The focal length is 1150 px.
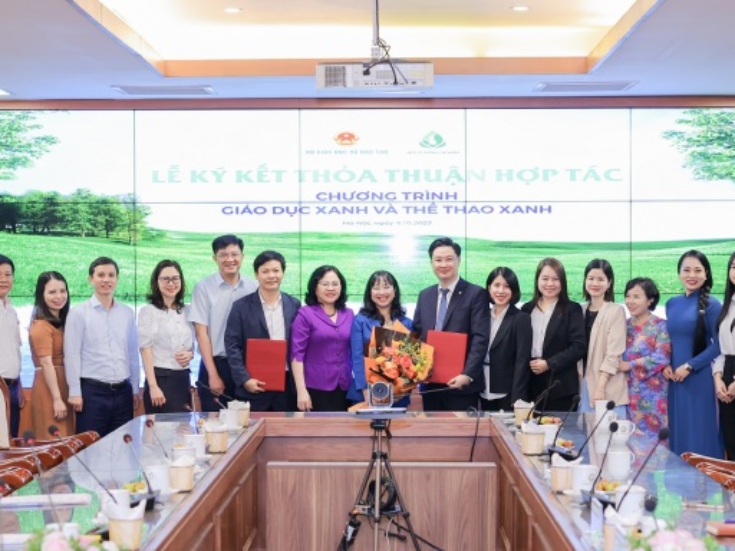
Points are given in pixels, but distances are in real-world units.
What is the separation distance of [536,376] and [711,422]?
1128 millimetres

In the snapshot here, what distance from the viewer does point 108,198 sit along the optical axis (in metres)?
9.43

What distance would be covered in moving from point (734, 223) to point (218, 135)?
4271 millimetres

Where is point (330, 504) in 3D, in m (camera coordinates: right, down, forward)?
(-0.16, 1.03, 5.19)

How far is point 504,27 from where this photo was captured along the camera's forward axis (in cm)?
818

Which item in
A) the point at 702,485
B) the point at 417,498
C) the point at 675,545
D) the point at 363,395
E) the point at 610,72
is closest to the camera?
the point at 675,545

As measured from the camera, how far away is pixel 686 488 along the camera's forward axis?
3.84m

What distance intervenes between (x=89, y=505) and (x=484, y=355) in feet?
10.8

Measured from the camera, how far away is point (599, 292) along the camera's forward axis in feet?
22.1

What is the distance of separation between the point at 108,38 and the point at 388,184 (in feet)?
10.6

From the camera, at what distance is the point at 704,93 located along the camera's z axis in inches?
359

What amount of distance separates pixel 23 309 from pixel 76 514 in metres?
6.46

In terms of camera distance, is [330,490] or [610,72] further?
[610,72]

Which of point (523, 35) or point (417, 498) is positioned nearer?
point (417, 498)

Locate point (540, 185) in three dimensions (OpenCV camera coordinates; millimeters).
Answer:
(1419, -736, 9416)

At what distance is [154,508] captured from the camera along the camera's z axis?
3546 millimetres

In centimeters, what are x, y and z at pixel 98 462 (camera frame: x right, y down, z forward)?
(-101, 70, 435)

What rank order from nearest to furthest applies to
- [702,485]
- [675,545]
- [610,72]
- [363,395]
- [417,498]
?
1. [675,545]
2. [702,485]
3. [417,498]
4. [363,395]
5. [610,72]

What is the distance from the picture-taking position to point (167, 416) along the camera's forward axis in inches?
230

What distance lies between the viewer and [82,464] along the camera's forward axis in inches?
158

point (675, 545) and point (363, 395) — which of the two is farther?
point (363, 395)

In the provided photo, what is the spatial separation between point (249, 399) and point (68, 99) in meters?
3.87

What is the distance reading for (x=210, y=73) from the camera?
8.14m
